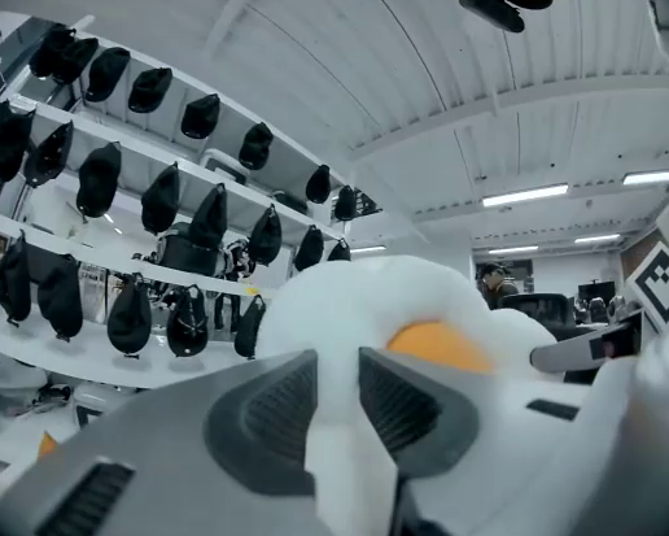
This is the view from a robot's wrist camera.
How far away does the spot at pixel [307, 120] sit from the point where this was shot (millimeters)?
It's 1782mm away.
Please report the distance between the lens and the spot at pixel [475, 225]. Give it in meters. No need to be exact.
That's 3.70m.
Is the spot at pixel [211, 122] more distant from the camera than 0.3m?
yes
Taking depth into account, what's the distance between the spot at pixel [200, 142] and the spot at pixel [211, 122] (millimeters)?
About 522mm apart.
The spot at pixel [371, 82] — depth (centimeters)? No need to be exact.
The depth is 132cm.
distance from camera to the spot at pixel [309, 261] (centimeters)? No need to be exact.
Estimated at 98cm.
